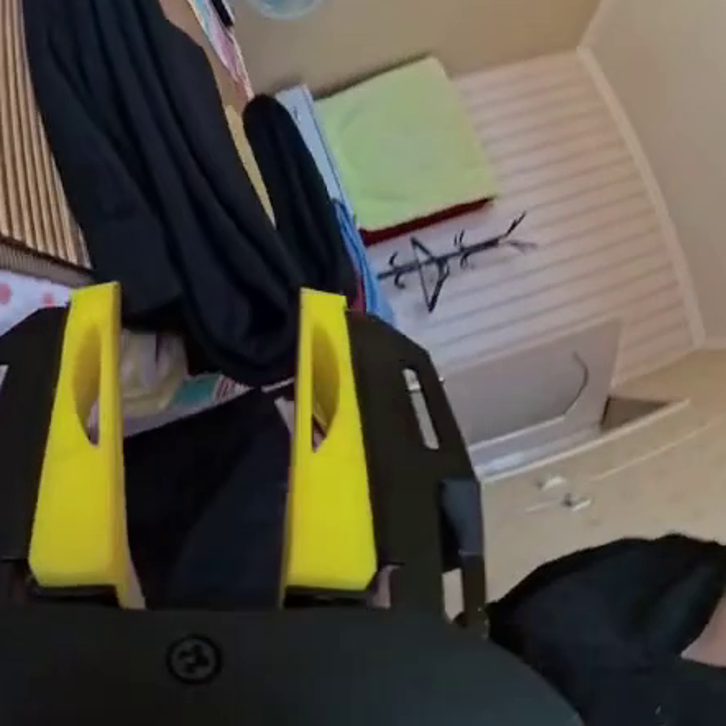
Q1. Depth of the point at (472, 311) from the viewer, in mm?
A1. approximately 2858 mm

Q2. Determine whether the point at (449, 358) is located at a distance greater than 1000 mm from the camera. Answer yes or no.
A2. yes

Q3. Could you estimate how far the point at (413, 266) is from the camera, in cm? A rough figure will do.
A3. approximately 275 cm

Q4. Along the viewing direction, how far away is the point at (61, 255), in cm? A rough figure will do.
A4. approximately 18 cm

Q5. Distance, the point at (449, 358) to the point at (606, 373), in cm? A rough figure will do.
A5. approximately 106 cm

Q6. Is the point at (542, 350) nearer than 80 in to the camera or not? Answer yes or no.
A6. no

